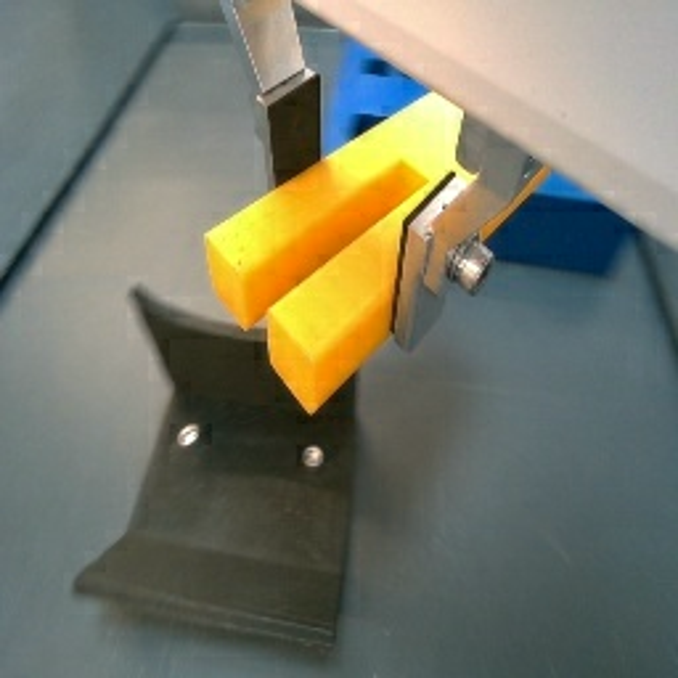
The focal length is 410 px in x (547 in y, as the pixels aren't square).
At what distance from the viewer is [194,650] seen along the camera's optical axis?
0.666 ft

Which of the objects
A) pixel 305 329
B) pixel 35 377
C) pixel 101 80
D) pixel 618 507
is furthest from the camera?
pixel 101 80

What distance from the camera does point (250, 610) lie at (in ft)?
0.590

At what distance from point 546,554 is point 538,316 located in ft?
0.425

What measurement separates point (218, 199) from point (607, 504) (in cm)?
33.3

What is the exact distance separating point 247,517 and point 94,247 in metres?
0.232

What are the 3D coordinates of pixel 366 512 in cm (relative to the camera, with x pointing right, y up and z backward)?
(2.0, -7.4, -23.3)

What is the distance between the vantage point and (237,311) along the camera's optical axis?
0.473 ft

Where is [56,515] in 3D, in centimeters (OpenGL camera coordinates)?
(-15.9, -7.7, -23.7)

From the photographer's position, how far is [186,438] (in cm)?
24.4

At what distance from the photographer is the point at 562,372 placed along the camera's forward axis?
0.273 m

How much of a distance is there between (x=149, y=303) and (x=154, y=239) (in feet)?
0.478

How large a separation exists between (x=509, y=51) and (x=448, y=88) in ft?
0.039

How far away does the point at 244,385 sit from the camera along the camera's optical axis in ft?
0.814

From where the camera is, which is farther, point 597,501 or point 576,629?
point 597,501

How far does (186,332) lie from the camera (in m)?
0.226

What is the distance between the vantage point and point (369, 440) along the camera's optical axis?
10.00 inches

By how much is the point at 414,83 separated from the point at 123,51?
336 millimetres

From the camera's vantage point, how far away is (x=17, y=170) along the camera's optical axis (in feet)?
1.146

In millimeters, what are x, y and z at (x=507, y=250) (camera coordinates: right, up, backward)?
(135, 51, -316)

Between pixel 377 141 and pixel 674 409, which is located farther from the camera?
pixel 674 409

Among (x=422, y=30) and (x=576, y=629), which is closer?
(x=422, y=30)

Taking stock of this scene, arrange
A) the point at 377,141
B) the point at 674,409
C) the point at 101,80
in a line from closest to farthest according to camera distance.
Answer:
the point at 377,141 → the point at 674,409 → the point at 101,80
